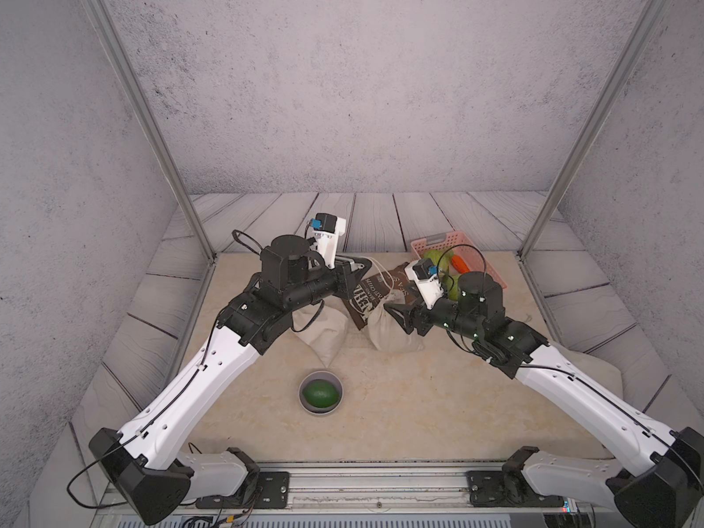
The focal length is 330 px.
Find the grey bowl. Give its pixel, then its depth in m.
(322, 392), 0.827 m
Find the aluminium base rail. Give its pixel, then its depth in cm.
(390, 487), 75.8 cm
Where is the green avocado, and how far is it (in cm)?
(322, 393), 82.7 cm
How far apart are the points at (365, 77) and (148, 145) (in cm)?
61.6
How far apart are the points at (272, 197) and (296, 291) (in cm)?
66.1
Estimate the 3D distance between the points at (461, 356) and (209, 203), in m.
0.940
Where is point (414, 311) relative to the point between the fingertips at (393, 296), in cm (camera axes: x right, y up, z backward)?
2.7, -2.3, 9.6
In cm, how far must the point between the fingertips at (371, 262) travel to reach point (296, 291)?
17.9
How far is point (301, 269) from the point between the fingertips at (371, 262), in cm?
19.0
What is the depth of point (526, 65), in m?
0.812
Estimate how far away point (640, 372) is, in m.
0.791
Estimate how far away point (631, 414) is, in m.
0.432
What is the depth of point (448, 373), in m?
0.932
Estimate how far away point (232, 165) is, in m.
1.006
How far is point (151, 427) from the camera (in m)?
0.398
